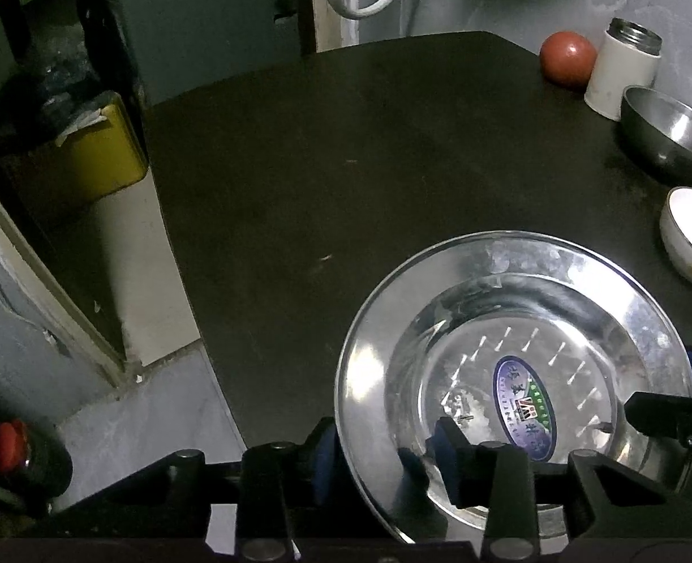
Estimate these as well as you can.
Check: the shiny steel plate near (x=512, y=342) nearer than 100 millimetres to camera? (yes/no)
No.
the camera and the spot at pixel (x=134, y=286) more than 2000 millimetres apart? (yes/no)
No.
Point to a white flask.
(x=623, y=72)
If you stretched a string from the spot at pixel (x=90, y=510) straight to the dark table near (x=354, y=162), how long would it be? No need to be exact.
Around 282 millimetres.
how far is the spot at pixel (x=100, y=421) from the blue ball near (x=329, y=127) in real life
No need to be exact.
I don't see a blue ball.
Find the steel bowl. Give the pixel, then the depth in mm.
(x=679, y=131), 302 millimetres
